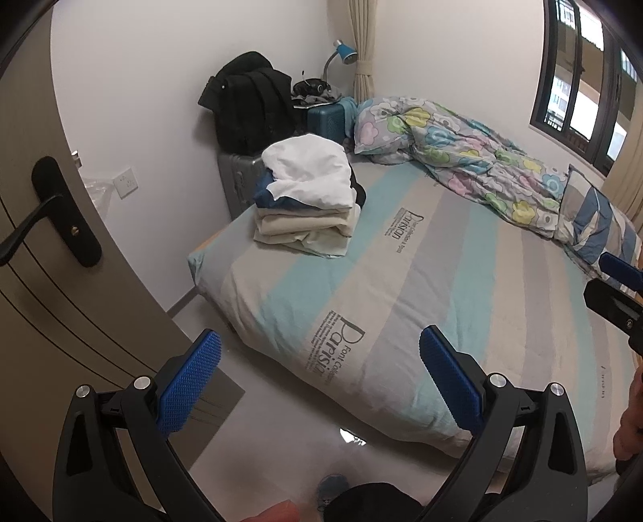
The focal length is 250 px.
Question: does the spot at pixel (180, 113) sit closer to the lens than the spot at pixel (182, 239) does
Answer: yes

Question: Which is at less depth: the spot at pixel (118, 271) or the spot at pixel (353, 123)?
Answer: the spot at pixel (118, 271)

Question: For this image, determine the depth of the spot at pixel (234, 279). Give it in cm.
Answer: around 65.6 centimeters

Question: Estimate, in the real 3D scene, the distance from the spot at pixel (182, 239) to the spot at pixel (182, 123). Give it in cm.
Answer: around 54.5 centimeters

